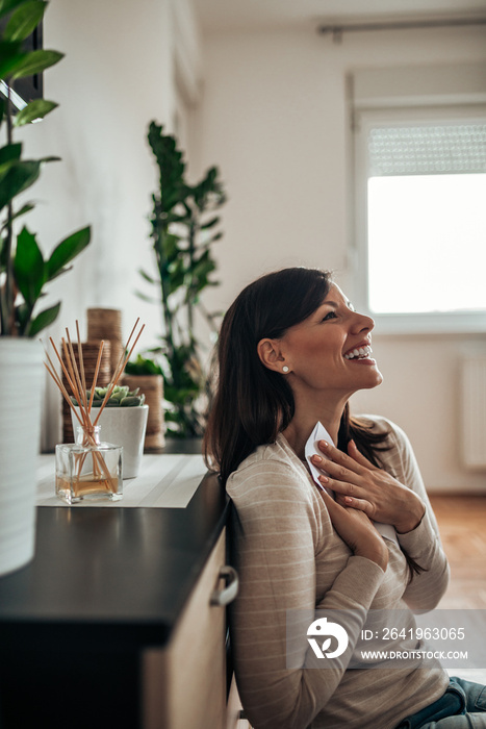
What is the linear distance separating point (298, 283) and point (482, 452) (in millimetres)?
3106

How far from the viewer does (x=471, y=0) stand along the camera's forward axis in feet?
11.5

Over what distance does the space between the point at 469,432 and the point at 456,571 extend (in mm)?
1402

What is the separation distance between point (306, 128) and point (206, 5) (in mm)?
958

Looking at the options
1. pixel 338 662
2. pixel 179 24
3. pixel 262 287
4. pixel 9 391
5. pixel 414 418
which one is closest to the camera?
pixel 9 391

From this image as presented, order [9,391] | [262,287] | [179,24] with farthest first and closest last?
1. [179,24]
2. [262,287]
3. [9,391]

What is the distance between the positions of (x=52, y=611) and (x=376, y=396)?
354cm

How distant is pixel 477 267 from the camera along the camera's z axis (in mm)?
3896

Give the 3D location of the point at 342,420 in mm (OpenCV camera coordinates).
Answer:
(209, 116, 1181)

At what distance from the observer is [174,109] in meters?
3.38

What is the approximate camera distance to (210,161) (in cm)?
386

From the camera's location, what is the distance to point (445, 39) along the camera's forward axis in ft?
12.3

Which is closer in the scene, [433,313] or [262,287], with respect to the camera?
[262,287]

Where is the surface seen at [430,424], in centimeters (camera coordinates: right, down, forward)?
(126, 40, 380)

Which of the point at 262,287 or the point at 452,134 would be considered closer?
the point at 262,287

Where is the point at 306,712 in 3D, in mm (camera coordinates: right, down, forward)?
(81, 446, 725)

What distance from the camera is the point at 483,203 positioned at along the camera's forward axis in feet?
12.7

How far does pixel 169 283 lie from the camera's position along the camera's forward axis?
7.47 ft

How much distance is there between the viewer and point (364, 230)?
3908 mm

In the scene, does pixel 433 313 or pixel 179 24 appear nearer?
pixel 179 24

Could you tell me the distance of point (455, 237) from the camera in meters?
3.90

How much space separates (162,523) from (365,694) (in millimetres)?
426

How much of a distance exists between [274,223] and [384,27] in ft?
4.77
